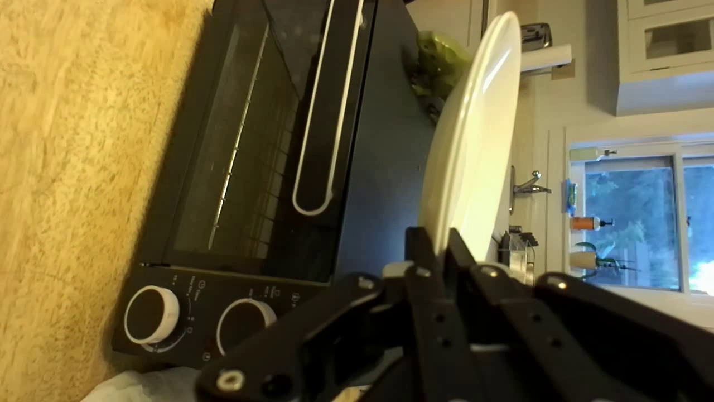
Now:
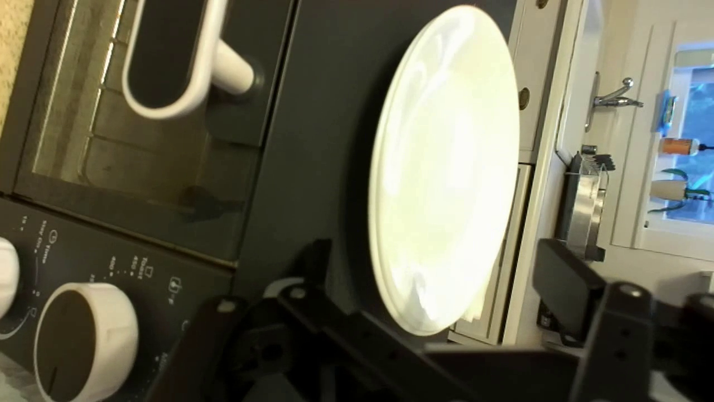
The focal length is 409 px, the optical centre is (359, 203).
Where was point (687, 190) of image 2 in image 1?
[597, 259]
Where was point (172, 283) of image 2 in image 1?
[293, 296]
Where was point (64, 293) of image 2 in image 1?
[239, 304]
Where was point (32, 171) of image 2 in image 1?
[176, 249]
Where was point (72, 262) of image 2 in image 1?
[219, 296]
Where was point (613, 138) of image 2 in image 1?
[533, 219]
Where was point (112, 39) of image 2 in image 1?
[229, 173]
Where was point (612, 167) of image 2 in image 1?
[536, 243]
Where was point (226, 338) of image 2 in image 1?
on the gripper
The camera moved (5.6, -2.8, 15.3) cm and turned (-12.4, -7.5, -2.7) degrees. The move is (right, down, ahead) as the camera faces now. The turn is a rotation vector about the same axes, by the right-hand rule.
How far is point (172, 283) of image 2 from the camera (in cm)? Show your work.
In image 1: (293, 296)
Lens distortion: small
With the camera's turn undone = (293, 296) rotated by (12.4, 7.5, 2.7) degrees = (346, 203)
Parallax in x = 346 - 172 = 174 px
Pixels from centre = 346 - 359 = -13 px
Depth = (focal length × move right - pixels from centre × move ahead) / parallax = (409 × 5.6 - (-13) × 15.3) / 174 = (2290.4 - (-198.9)) / 174 = 2489.3 / 174 = 14.3 cm
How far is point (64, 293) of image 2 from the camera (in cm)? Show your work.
In image 1: (239, 304)
Lens distortion: small
With the camera's turn undone = (239, 304) rotated by (12.4, 7.5, 2.7) degrees = (296, 208)
Parallax in x = 296 - 64 = 232 px
Pixels from centre = 296 - 359 = -63 px
Depth = (focal length × move right - pixels from centre × move ahead) / parallax = (409 × 5.6 - (-63) × 15.3) / 232 = (2290.4 - (-963.9)) / 232 = 3254.3 / 232 = 14.0 cm
